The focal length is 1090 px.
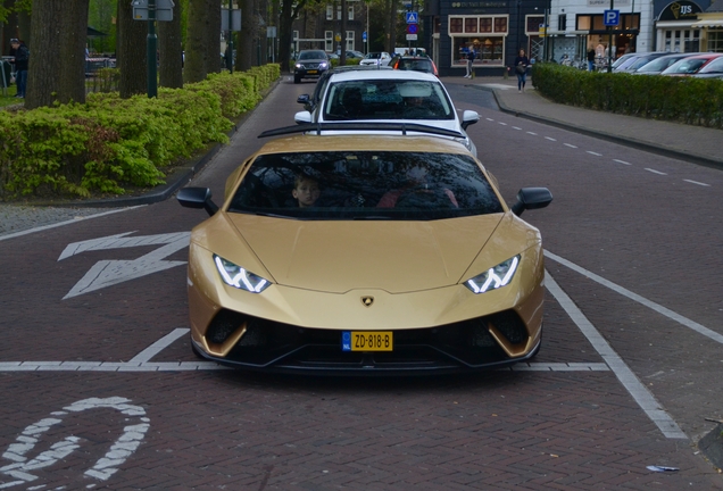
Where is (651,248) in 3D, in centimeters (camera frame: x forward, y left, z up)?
(1082, -289, -3)

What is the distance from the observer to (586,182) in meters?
16.6

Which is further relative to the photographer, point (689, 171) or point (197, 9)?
point (197, 9)

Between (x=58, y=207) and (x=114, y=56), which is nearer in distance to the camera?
(x=58, y=207)

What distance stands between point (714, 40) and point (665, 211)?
175ft

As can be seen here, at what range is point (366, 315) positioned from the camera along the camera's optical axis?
5.64 m

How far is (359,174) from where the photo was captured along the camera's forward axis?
22.9 feet

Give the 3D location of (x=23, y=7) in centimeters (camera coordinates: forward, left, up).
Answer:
(4469, 1391, 979)

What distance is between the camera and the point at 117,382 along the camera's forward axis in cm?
614

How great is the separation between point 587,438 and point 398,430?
2.96 feet

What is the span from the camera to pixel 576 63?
6831 centimetres

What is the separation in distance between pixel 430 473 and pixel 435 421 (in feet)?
2.44

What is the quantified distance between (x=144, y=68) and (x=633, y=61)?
25.4 m

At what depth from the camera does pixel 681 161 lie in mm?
20344

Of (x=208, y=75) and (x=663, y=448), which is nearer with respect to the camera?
(x=663, y=448)

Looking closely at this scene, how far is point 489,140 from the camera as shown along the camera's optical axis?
81.6 feet

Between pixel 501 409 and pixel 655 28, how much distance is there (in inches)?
2728

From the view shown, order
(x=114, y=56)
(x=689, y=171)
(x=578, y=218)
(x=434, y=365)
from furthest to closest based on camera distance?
(x=114, y=56)
(x=689, y=171)
(x=578, y=218)
(x=434, y=365)

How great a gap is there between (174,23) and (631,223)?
15751 mm

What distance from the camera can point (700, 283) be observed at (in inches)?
357

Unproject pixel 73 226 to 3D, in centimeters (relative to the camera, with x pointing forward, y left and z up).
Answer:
(1252, 332, 22)

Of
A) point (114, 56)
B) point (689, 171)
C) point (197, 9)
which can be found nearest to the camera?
point (689, 171)

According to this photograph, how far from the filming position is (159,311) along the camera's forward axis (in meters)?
8.05
